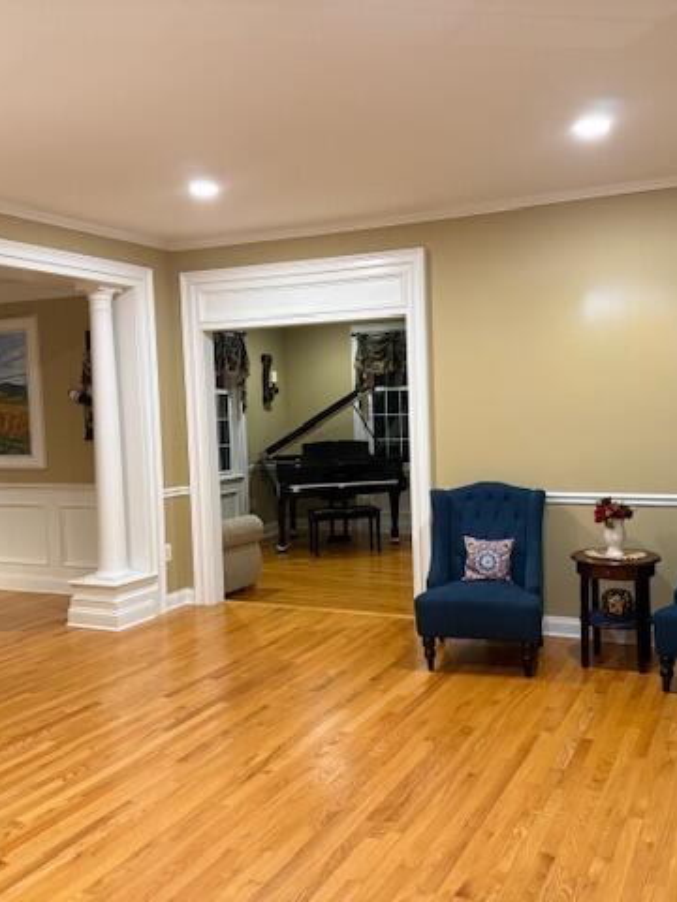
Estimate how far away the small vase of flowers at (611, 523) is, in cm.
444.5
